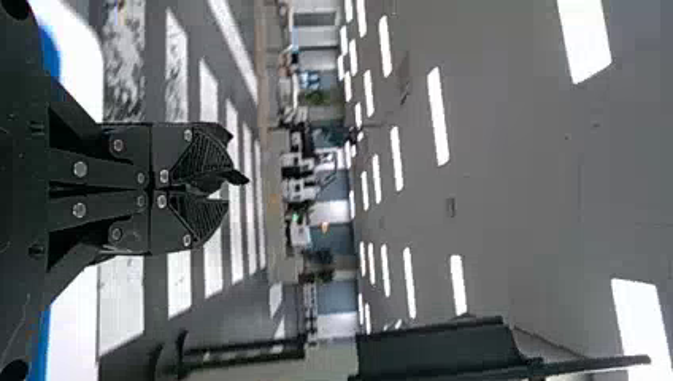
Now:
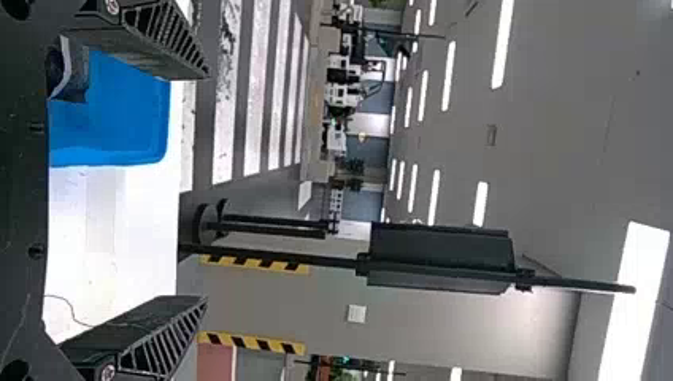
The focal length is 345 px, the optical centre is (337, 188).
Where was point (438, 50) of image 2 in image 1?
[382, 136]
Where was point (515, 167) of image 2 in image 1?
[482, 236]
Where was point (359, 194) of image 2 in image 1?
[332, 284]
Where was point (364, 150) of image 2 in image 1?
[329, 238]
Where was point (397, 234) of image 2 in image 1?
[387, 344]
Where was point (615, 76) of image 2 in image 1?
[548, 143]
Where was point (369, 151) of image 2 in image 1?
[334, 239]
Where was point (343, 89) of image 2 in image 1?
[300, 184]
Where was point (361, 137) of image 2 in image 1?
[323, 227]
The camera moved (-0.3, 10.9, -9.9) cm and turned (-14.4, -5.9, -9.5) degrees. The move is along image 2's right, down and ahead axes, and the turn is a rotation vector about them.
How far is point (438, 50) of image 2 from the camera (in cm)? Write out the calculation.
Same point in image 1: (382, 136)
Lens distortion: small
Without the rotation = (382, 136) rotated by (14.4, 5.9, 9.5) degrees = (440, 52)
Parallax in x = 440 - 438 = 2 px, too small to triangulate
Estimated depth ≈ 710.5 cm
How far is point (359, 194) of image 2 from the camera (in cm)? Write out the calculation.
Same point in image 1: (332, 284)
Lens distortion: small
Without the rotation = (332, 284) rotated by (14.4, 5.9, 9.5) degrees = (359, 196)
Parallax in y = 196 - 194 = 2 px, too small to triangulate
Estimated depth ≈ 1068.0 cm
